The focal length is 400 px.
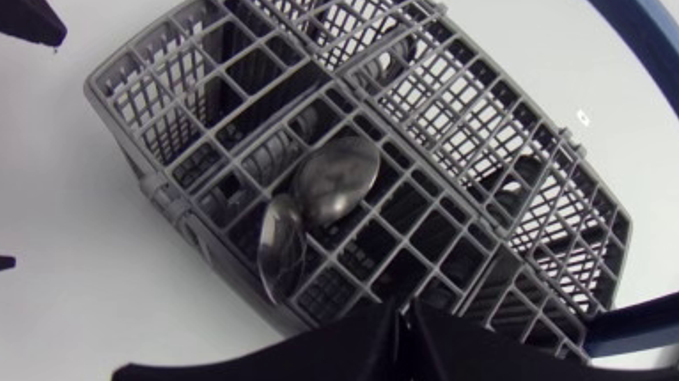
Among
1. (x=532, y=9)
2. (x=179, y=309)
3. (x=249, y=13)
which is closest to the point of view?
(x=249, y=13)

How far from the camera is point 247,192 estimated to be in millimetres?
124

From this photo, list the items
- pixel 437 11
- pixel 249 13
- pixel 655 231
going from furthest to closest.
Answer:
pixel 655 231
pixel 437 11
pixel 249 13

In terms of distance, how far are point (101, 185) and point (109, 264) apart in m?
0.050

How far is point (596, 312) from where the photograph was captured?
141 millimetres

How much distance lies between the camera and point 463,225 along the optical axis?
0.139 meters

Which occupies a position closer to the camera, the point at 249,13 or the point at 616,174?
the point at 249,13

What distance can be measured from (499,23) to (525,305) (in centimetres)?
34.2

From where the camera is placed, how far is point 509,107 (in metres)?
0.171

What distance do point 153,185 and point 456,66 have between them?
0.133 metres

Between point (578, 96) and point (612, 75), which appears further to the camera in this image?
point (612, 75)

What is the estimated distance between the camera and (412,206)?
14.4 centimetres

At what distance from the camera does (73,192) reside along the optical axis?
0.216 metres

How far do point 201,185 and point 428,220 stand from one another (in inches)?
3.18

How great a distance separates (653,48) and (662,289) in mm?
417

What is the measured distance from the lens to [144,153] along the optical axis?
0.387 feet

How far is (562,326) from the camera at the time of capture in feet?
0.454

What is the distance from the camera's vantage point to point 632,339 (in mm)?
117

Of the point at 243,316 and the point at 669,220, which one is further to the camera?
the point at 669,220

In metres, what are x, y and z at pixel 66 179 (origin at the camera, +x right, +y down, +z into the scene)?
(-0.178, -0.008, 0.217)

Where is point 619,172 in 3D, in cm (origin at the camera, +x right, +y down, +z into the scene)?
(30.0, -2.2, 36.0)

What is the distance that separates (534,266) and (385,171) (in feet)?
0.229

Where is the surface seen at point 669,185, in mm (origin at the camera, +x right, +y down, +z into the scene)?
(418, -11, 391)
